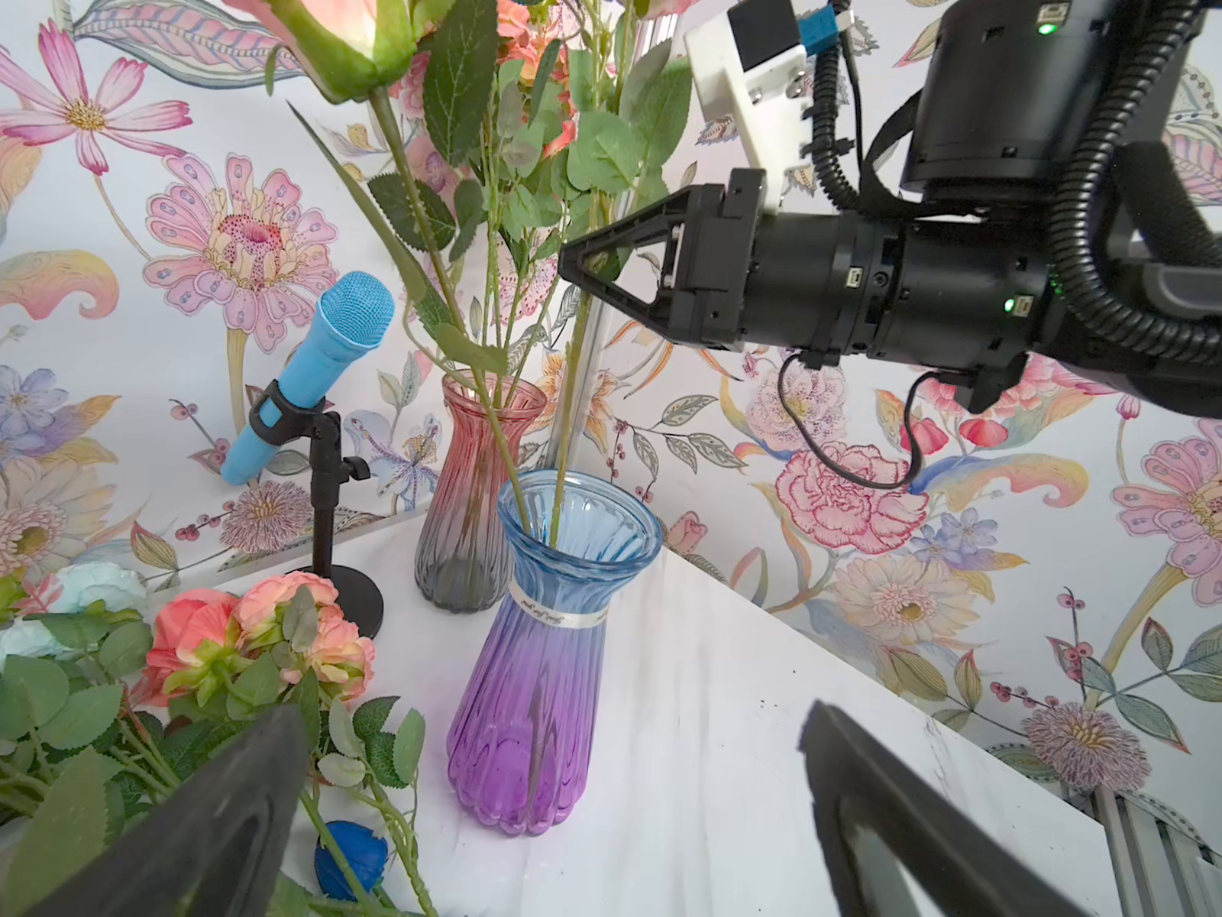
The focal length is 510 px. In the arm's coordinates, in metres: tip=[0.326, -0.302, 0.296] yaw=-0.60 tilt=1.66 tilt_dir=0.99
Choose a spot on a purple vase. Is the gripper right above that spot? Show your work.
Purple vase: pixel (519, 740)
Spot straight below the gripper: below the image
Error right in the image ≈ 0.022 m
Error up in the image ≈ 0.169 m
Image right, in the arm's axes = (cos(yaw), sin(yaw)) = (cos(-0.60), sin(-0.60)) = (0.825, -0.565)
Image up, in the arm's axes = (-sin(yaw), cos(yaw)) = (0.565, 0.825)
Move = error right * image right + error up * image up = 0.022 * (0.825, -0.565) + 0.169 * (0.565, 0.825) = (0.114, 0.127) m
Goal = tip + move = (0.326, -0.302) + (0.114, 0.127) = (0.440, -0.175) m
Distance to move = sqrt(0.114^2 + 0.127^2) = 0.171 m
Lined up (within 0.02 m)? 0.171 >= 0.02, so no
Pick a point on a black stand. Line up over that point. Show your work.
Black stand: pixel (305, 422)
Spot straight below the gripper: below the image
Error right in the image ≈ -0.181 m
Error up in the image ≈ 0.314 m
Image right, in the arm's axes = (cos(yaw), sin(yaw)) = (cos(-0.60), sin(-0.60)) = (0.825, -0.565)
Image up, in the arm's axes = (-sin(yaw), cos(yaw)) = (0.565, 0.825)
Move = error right * image right + error up * image up = -0.181 * (0.825, -0.565) + 0.314 * (0.565, 0.825) = (0.028, 0.361) m
Goal = tip + move = (0.326, -0.302) + (0.028, 0.361) = (0.354, 0.059) m
Distance to move = sqrt(0.028^2 + 0.361^2) = 0.362 m
Already lined up (within 0.02 m)? 0.362 >= 0.02, so no
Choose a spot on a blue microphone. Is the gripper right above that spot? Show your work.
Blue microphone: pixel (357, 307)
Spot straight below the gripper: below the image
Error right in the image ≈ -0.139 m
Error up in the image ≈ 0.289 m
Image right, in the arm's axes = (cos(yaw), sin(yaw)) = (cos(-0.60), sin(-0.60)) = (0.825, -0.565)
Image up, in the arm's axes = (-sin(yaw), cos(yaw)) = (0.565, 0.825)
Move = error right * image right + error up * image up = -0.139 * (0.825, -0.565) + 0.289 * (0.565, 0.825) = (0.049, 0.317) m
Goal = tip + move = (0.326, -0.302) + (0.049, 0.317) = (0.375, 0.015) m
Distance to move = sqrt(0.049^2 + 0.317^2) = 0.321 m
Lined up (within 0.02 m)? 0.321 >= 0.02, so no
